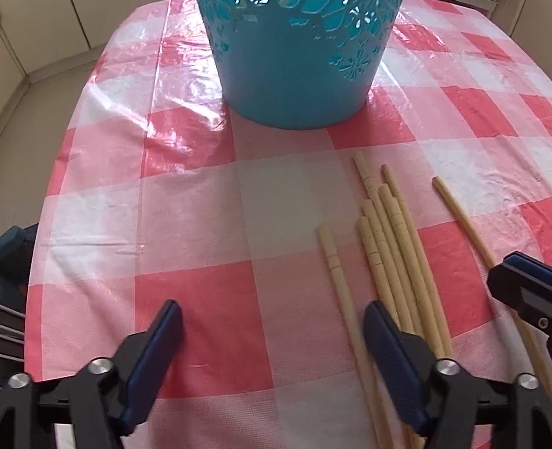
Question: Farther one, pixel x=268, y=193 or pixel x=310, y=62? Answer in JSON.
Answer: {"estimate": "pixel x=268, y=193"}

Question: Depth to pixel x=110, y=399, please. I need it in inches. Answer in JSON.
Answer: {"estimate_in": 2.4}

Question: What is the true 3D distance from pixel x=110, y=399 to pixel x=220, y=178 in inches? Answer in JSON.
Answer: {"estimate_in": 4.6}

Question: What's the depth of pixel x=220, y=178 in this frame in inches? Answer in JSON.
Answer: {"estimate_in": 6.1}

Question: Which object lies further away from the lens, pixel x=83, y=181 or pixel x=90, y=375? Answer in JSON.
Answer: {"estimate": "pixel x=83, y=181"}

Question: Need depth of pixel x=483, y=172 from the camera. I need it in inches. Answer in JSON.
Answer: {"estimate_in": 6.3}

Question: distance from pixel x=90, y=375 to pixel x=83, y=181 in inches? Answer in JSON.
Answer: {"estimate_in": 5.1}

